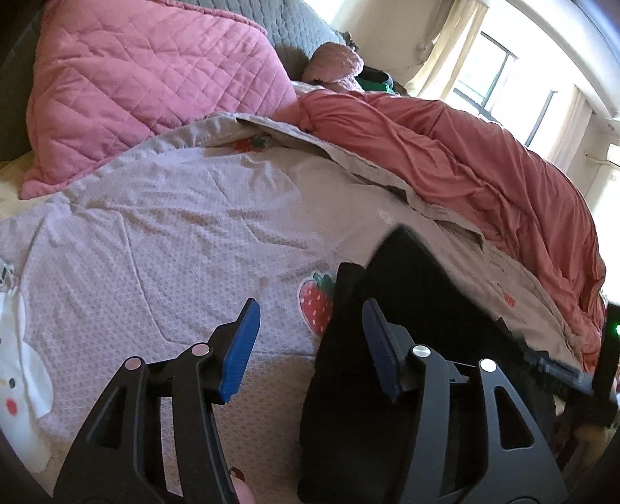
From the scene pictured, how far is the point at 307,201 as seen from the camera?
1.036 ft

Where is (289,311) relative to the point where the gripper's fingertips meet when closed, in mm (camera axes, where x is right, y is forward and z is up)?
(-16, 54, -16)

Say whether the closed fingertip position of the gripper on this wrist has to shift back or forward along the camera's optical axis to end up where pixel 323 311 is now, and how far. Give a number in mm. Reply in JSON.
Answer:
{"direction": "forward", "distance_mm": 68}

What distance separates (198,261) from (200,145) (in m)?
0.218

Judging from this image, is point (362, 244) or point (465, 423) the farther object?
point (362, 244)

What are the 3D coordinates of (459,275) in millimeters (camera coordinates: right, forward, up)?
(247, 336, -46)

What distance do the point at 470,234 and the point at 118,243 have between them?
609 millimetres

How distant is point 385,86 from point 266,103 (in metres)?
1.409

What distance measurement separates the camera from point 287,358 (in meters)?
0.153

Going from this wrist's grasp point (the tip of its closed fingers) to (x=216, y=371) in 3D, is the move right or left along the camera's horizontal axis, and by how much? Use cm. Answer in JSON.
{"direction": "left", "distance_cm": 3.1}

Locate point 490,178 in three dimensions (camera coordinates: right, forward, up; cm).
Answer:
(46.4, 46.3, 17.5)

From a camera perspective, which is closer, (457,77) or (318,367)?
(318,367)

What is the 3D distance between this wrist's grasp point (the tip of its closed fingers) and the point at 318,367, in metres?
0.050

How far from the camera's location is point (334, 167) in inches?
15.93

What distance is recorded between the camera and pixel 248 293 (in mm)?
182

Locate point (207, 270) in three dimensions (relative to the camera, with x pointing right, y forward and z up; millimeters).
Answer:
(-82, 180, -19)

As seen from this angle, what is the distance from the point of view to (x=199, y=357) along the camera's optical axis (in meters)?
0.070

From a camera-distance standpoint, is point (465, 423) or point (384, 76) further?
point (384, 76)

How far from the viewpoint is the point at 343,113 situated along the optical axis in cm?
53.2

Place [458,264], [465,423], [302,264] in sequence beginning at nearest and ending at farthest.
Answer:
[465,423]
[302,264]
[458,264]

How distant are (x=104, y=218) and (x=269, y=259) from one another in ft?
0.556

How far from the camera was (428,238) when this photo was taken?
1.270ft

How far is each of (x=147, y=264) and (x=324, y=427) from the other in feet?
0.556

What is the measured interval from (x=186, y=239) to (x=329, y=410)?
17.6 centimetres

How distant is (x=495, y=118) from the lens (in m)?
2.134

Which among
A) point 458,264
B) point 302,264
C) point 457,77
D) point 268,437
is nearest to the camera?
point 268,437

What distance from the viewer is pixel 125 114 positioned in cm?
21.8
